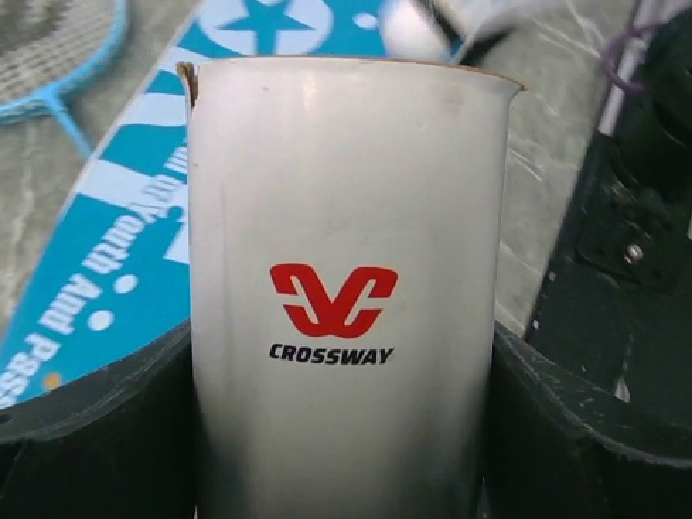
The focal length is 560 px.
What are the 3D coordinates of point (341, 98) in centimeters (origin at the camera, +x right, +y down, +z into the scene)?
(-0.1, -2.4, 8.1)

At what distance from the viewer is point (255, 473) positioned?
0.097m

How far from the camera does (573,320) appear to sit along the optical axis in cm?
35.7

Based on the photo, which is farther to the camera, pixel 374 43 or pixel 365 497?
pixel 374 43

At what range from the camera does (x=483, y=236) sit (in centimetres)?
9.7

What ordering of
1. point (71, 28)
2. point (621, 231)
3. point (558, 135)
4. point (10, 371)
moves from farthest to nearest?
point (71, 28)
point (558, 135)
point (621, 231)
point (10, 371)

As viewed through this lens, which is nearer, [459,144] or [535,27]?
[459,144]

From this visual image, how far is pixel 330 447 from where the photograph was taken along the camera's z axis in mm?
92

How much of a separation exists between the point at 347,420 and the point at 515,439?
0.032 meters

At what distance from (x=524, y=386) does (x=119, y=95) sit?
0.433m

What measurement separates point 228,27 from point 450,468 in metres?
0.415

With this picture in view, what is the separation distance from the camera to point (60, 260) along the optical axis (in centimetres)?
32.3

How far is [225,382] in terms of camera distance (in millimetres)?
98

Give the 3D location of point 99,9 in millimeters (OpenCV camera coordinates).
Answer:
(-203, -207, 463)

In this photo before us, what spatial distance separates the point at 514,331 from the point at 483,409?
10.26 inches

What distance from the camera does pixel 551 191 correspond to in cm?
40.3

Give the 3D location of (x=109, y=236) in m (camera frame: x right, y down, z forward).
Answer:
(-0.139, -0.013, 0.332)

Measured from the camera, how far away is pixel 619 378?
1.114 feet

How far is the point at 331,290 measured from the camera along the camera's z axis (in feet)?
0.286

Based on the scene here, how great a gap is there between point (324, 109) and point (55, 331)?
10.79 inches

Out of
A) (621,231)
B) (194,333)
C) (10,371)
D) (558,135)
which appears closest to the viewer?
(194,333)

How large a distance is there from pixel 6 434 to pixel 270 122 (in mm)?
54

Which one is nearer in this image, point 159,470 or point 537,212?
point 159,470
